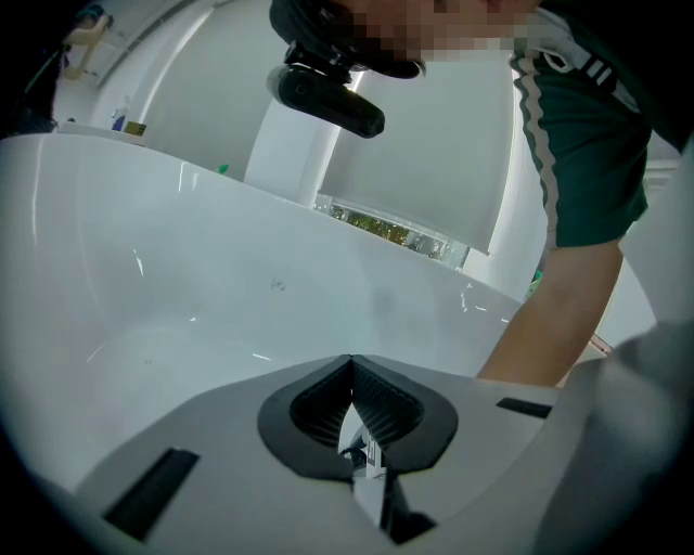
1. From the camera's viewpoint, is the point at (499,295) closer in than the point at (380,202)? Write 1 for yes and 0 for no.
1
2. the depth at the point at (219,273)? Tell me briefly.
I'd say 39.7 cm.
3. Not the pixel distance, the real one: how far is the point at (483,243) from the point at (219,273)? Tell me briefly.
96.1 cm or so.
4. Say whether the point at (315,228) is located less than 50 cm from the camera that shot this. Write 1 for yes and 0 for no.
1
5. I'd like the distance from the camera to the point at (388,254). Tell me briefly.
The depth is 35.7 cm.
